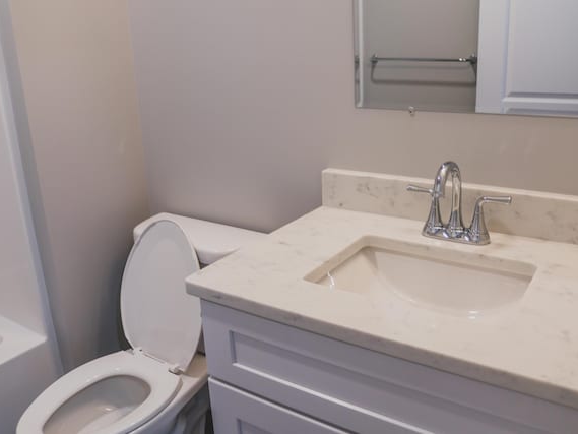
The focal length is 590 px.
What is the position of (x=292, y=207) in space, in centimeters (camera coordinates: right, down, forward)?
(1, -3, 169)

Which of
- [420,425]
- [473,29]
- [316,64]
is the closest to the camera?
[420,425]

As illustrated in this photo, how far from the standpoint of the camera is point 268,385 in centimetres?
116

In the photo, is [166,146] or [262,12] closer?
[262,12]

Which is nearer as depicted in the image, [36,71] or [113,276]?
[36,71]

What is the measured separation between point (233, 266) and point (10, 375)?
0.92 metres

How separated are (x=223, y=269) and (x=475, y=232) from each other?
1.82 feet

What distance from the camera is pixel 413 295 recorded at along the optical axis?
1335 mm

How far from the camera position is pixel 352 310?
3.42ft

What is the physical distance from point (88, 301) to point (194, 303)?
0.44m

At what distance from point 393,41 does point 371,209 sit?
1.36 ft

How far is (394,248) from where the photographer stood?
1.36m

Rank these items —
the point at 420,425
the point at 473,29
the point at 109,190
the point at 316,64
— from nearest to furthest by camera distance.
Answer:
the point at 420,425 < the point at 473,29 < the point at 316,64 < the point at 109,190

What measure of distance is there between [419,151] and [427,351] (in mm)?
642

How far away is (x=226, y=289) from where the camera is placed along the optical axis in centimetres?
114

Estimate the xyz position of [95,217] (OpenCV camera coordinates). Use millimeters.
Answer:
(-599, 0, 1841)

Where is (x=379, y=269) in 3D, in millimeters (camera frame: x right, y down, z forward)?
(211, 123, 1385)

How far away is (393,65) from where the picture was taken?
4.67ft

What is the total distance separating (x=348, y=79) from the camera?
1.49 m

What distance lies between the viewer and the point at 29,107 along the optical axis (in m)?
1.60

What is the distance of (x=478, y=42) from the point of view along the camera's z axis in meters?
1.29

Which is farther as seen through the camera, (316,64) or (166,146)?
(166,146)

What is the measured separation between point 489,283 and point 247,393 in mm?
555
